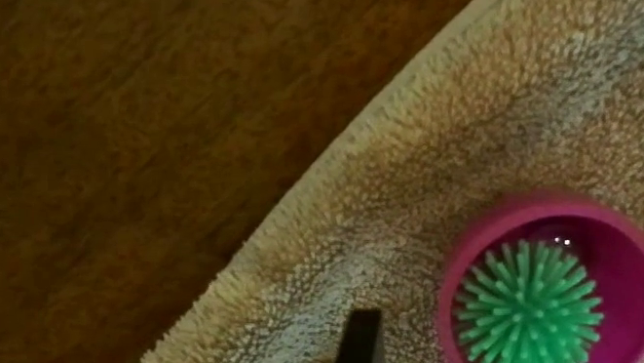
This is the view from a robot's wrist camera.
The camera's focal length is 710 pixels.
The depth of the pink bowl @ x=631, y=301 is 0.173 m.
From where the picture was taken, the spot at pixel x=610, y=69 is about 0.180 m away.
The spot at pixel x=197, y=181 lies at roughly 0.206 m from the camera.
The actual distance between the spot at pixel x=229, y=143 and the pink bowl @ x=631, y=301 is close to 0.115 m.
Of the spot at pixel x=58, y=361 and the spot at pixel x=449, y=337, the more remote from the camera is the spot at pixel x=58, y=361.
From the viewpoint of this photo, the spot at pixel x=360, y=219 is 0.189 m away.
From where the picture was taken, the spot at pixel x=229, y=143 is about 0.202 m away.
